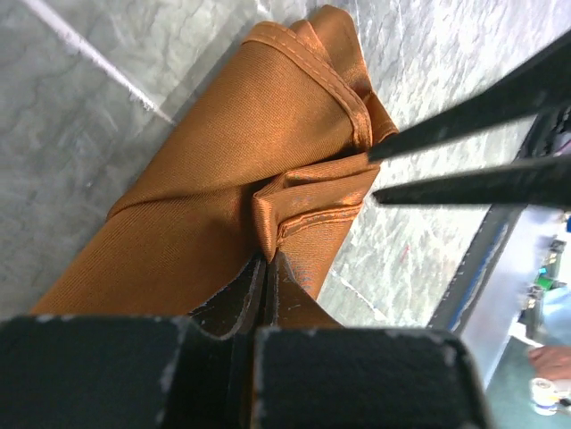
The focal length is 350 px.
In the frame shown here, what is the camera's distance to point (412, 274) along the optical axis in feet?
0.946

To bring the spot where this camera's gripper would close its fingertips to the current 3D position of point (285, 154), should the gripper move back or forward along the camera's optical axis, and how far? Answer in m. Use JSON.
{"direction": "back", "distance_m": 0.019}

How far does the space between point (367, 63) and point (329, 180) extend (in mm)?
70

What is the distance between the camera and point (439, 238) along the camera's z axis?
1.000 feet

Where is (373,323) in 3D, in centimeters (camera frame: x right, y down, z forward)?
(6.8, 8.0, 26.4)

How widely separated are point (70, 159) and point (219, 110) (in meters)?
0.046

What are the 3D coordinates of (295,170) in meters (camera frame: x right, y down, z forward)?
(0.004, -0.018, 0.136)

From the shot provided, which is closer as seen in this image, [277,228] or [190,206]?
[190,206]

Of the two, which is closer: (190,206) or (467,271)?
(190,206)

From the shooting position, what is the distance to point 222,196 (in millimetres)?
124

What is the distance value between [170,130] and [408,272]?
22.6cm

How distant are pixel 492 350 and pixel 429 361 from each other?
778 mm

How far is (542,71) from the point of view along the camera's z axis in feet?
0.215

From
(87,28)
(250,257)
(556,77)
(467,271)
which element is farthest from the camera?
(467,271)

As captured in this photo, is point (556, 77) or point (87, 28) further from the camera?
point (87, 28)

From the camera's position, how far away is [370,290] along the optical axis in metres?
0.245

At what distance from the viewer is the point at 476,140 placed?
298mm

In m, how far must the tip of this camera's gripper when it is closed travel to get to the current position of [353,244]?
0.079

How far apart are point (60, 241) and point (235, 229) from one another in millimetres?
56

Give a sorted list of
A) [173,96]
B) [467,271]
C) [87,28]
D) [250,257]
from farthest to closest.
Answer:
1. [467,271]
2. [250,257]
3. [173,96]
4. [87,28]

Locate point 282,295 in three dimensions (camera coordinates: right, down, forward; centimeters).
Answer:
(-0.1, 2.1, 9.4)

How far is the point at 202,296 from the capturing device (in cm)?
12.9

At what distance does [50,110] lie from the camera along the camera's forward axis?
0.298 feet

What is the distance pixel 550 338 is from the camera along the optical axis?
902mm

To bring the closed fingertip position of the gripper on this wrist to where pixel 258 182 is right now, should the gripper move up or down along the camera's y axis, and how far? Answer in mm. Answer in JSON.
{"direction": "up", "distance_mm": 30}

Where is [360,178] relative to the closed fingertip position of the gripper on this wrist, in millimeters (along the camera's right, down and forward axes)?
(39, -34, 4)
